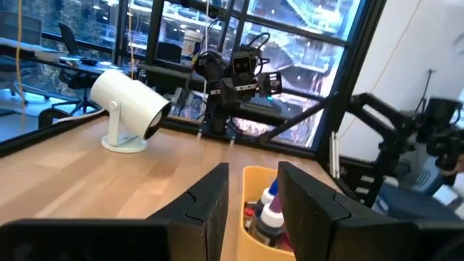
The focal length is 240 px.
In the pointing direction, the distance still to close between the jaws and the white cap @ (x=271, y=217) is 122mm.
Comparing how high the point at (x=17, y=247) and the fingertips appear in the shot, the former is lower.
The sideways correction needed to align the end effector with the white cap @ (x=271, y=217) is 32mm right.
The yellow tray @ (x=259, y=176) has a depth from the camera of 439mm.
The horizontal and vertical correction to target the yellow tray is 37mm right and 171mm down.
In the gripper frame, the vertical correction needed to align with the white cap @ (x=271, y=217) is 127mm down.
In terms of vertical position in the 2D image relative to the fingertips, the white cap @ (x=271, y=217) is further down.
